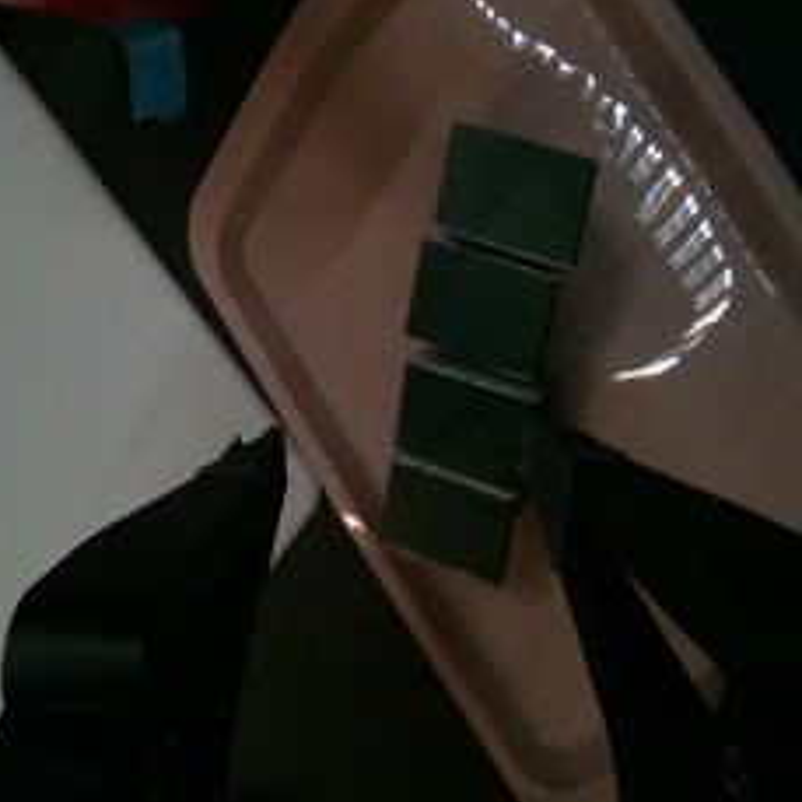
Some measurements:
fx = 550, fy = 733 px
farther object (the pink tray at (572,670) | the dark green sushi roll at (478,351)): pink tray
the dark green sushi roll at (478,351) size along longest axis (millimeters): 37
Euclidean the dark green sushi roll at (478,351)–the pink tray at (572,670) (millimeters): 101
